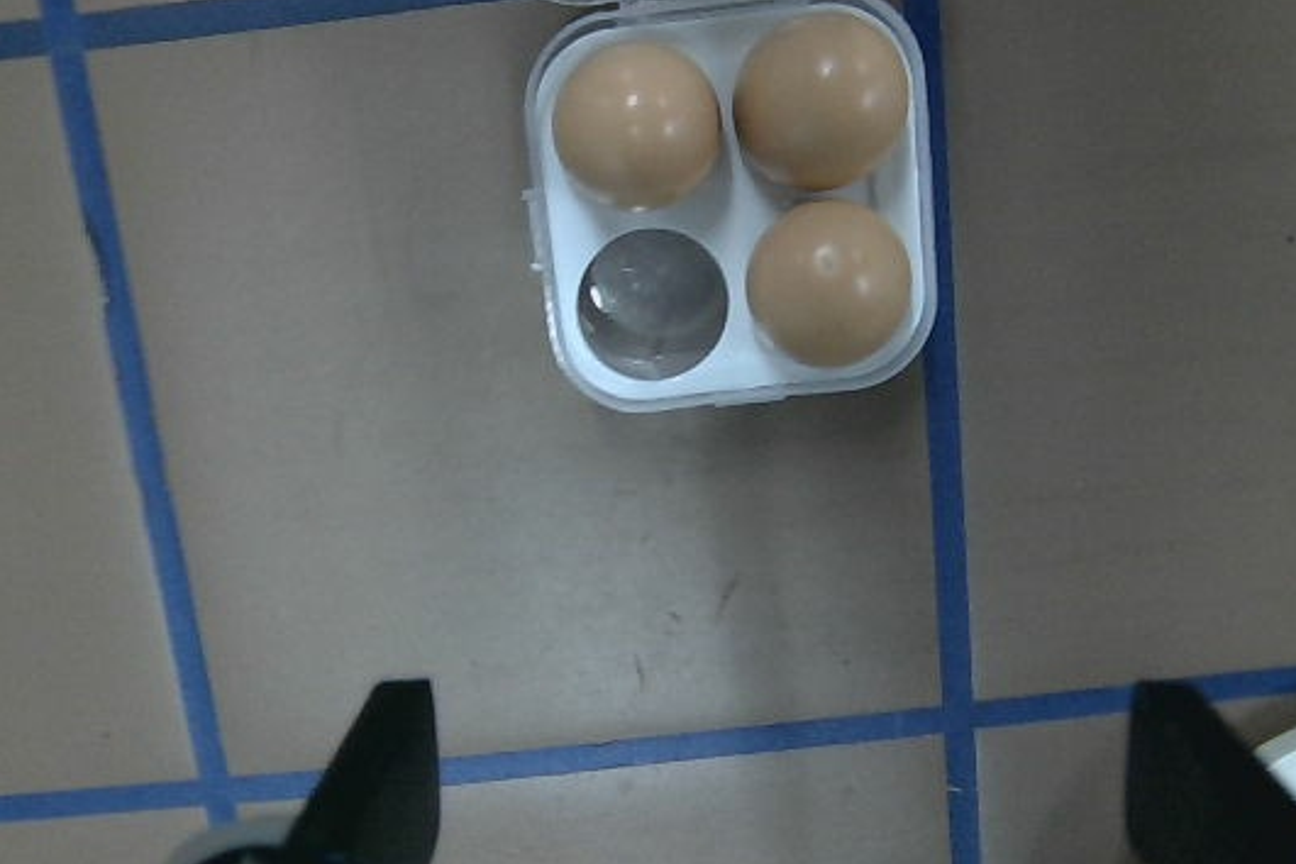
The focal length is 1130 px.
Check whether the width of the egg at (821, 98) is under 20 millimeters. Nope
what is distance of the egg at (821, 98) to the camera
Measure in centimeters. 26.0 centimeters
